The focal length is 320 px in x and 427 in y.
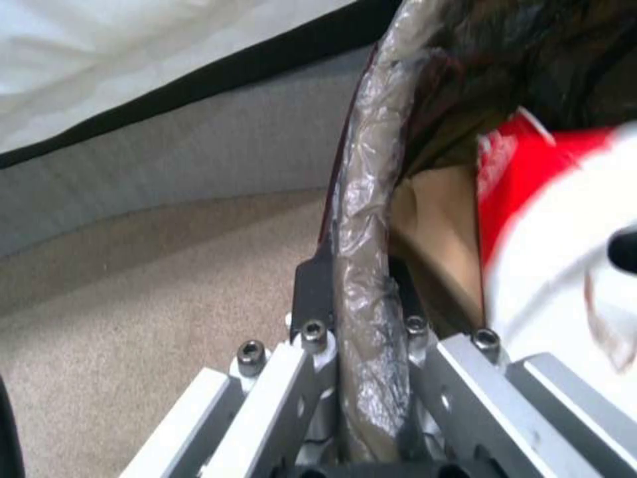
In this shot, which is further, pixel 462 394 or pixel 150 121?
pixel 150 121

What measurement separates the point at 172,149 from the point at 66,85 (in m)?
0.19

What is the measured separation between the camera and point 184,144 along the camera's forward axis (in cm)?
46.4

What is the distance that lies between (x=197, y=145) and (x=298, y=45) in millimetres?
195

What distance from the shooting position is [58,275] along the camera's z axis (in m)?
0.54

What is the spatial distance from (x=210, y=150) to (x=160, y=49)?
19.6cm

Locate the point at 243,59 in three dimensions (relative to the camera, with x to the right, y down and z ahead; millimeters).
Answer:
(-82, -154, 361)

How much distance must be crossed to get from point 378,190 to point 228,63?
31.0 centimetres

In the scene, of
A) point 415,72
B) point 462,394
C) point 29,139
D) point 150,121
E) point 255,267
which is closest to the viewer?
point 462,394

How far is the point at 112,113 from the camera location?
0.41 m

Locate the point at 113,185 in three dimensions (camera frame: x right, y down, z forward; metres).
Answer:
(-0.320, -0.068, 0.508)

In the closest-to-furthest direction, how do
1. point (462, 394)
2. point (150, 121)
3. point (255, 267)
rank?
point (462, 394) < point (150, 121) < point (255, 267)

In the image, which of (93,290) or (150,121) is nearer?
(150,121)

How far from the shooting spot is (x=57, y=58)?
264 millimetres

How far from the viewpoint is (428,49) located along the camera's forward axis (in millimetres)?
123

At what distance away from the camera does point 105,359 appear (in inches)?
19.11

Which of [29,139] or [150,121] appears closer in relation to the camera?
[29,139]

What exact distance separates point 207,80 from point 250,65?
5.3 centimetres

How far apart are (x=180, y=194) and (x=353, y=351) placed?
51.4 cm

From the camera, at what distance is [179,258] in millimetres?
536

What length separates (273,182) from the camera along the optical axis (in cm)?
53.0

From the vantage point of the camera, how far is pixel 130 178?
1.650 ft

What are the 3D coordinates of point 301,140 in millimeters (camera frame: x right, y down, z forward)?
(-22, -112, 472)
